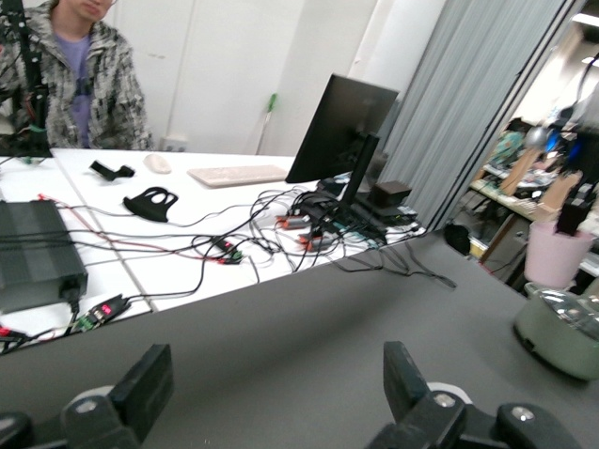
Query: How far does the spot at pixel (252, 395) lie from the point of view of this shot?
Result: About 581 mm from the camera.
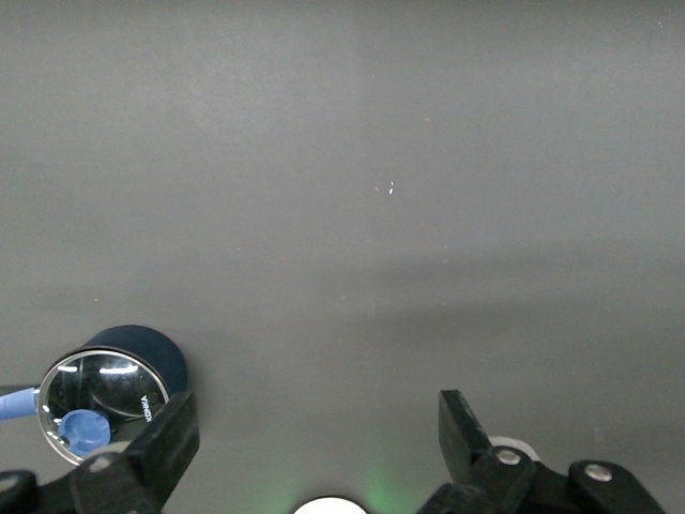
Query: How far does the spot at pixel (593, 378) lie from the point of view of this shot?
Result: About 649 mm from the camera.
